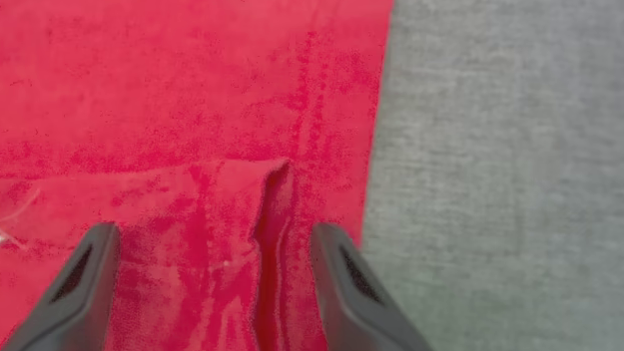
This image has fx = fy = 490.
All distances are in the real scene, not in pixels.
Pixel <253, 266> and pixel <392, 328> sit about 4 cm from each other.
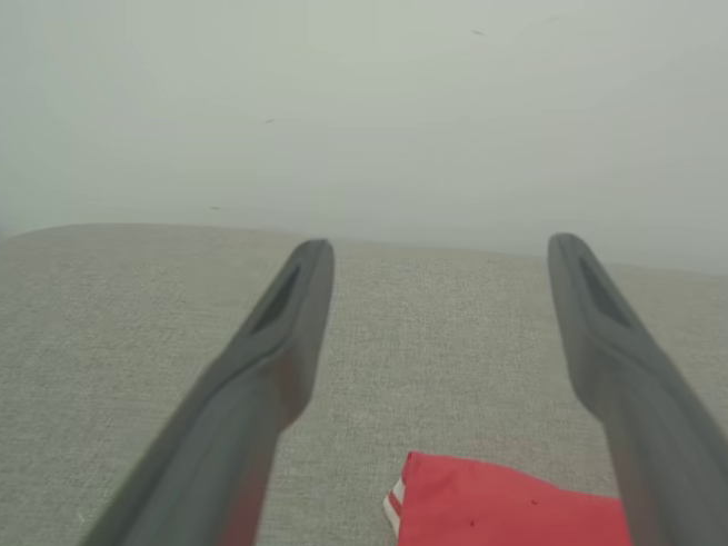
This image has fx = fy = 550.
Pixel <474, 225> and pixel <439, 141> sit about 11 cm from each other.
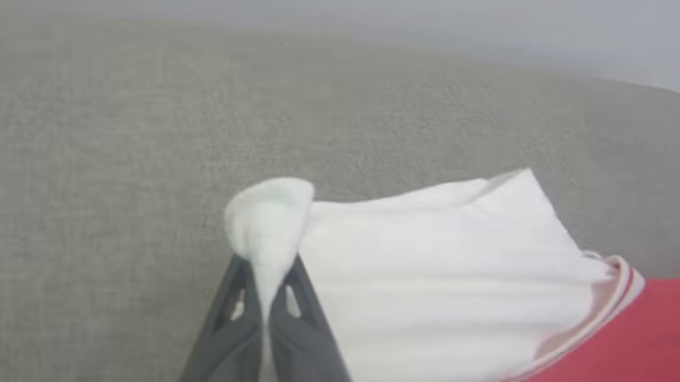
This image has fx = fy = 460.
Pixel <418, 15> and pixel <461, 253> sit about 34 cm from each other.
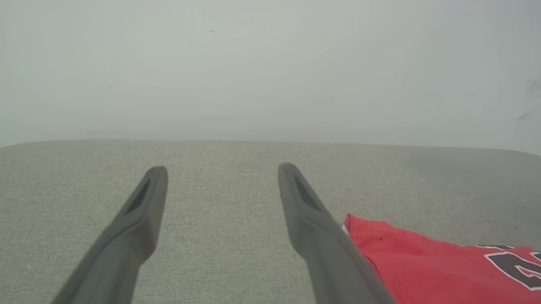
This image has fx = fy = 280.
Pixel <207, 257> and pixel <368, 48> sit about 54 cm from each other.
